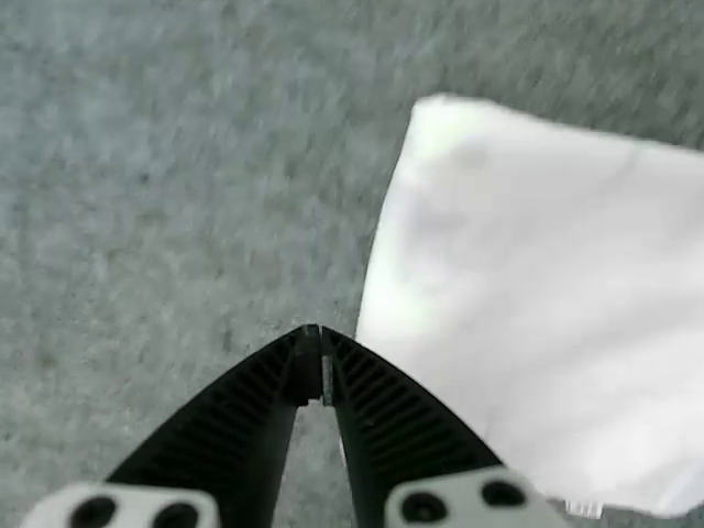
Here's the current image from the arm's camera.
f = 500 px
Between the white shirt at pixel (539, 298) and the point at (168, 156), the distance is 6 in.
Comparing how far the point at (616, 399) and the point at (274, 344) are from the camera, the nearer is the point at (274, 344).
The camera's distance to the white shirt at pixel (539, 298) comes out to 7 in.
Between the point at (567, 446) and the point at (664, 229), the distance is 4 in.
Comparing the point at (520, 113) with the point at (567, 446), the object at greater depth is the point at (567, 446).
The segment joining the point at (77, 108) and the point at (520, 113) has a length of 6 in.
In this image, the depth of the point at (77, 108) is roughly 6 in.
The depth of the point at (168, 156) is 7 in.
